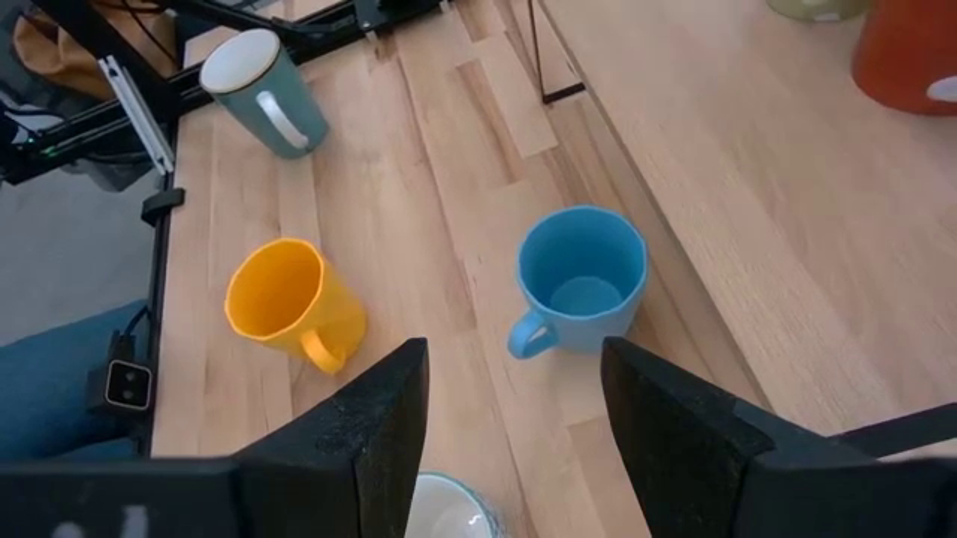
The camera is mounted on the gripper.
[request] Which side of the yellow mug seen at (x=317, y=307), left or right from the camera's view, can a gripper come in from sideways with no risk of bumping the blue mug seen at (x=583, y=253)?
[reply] left
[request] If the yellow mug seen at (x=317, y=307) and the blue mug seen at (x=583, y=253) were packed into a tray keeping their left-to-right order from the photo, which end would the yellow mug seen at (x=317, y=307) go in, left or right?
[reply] left
